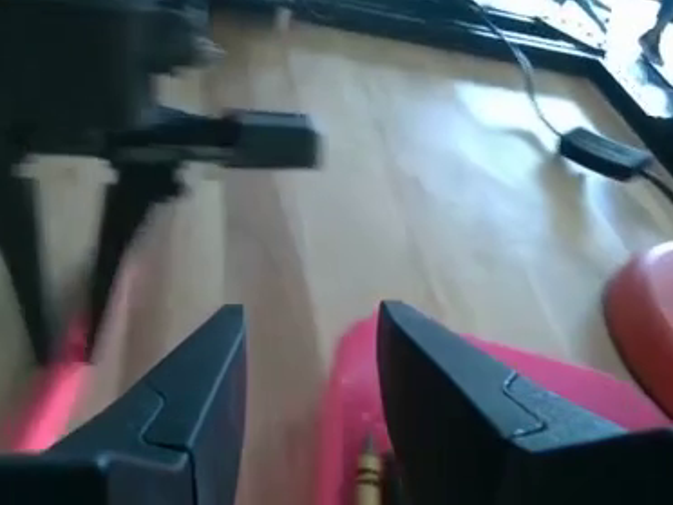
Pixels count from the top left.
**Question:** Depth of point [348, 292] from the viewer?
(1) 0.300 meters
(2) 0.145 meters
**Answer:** 1

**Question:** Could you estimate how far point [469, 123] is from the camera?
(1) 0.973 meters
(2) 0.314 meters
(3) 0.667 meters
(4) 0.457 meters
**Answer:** 4

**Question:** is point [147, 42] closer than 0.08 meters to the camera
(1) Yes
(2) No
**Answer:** 2

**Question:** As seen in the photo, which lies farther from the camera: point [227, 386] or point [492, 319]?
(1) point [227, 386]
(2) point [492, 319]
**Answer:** 2

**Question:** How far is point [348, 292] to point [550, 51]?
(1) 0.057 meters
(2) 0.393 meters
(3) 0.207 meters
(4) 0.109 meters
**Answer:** 2

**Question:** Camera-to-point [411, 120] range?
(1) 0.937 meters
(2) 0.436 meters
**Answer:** 2

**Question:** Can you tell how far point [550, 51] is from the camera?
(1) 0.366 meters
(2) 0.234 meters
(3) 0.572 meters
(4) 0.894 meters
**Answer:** 3

